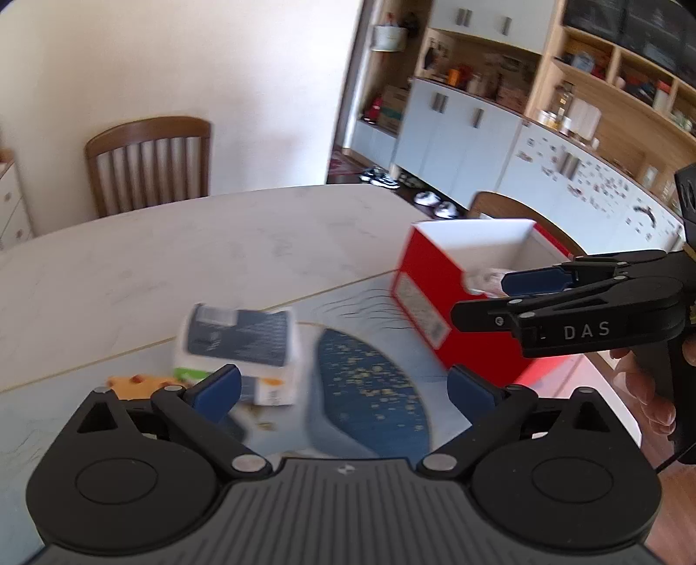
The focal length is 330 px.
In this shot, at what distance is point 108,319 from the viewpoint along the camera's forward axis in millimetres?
304

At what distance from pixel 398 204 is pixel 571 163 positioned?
1526mm

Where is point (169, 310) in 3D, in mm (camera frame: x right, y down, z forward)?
(-202, 21, 337)

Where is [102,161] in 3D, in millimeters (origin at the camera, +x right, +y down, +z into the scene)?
(-796, -431, 789)

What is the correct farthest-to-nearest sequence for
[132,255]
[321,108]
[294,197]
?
1. [321,108]
2. [294,197]
3. [132,255]

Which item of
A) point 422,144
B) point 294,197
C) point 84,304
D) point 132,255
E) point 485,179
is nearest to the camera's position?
point 84,304

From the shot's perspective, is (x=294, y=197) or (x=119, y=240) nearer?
(x=119, y=240)

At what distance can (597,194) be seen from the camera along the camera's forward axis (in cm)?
135.4

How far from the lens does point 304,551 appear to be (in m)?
0.04

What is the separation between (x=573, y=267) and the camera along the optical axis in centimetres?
18.1

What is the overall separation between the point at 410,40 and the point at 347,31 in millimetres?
1832

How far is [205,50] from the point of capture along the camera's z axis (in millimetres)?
773

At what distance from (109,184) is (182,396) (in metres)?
1.14

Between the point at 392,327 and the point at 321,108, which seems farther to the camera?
the point at 321,108

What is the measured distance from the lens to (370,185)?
698 mm

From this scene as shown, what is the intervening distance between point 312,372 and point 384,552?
0.943ft

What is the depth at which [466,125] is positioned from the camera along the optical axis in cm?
193.4

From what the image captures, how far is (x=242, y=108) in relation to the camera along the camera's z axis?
1.01 meters

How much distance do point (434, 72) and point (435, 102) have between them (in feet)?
1.23

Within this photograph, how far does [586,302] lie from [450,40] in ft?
9.35

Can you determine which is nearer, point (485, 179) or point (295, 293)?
point (295, 293)

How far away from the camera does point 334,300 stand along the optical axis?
40.2cm

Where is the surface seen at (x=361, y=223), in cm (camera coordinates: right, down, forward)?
(2.8, -12.0, 56.2)
